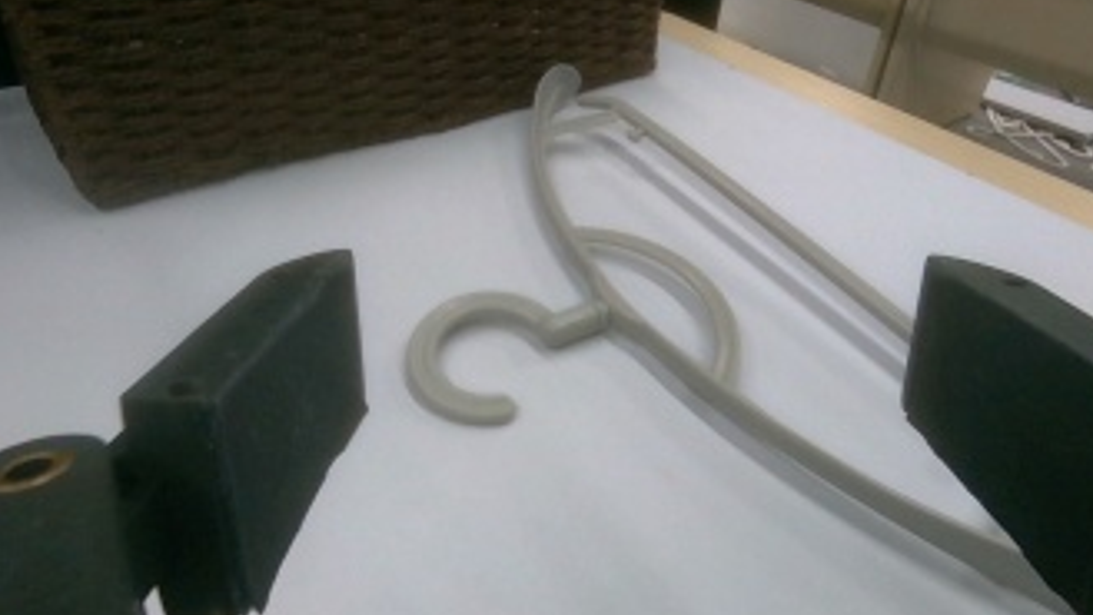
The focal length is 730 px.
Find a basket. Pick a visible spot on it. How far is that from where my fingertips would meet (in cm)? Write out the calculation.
Where the fingertips would meet: pixel (623, 281), depth ≈ 11.2 cm
Basket: pixel (244, 38), depth ≈ 35.9 cm
Ahead = object depth − fingertip depth = 35.9 − 11.2 = 24.7 cm
Right of the fingertips ≈ -17.0 cm
Down from the fingertips ≈ -10.7 cm
Distance = √(ahead² + right² + down²) = √(24.7² + (-17.0)² + (-10.7)²) = 31.8 cm
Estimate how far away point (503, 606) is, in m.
0.208
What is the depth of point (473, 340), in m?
0.298
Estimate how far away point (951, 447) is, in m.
0.087
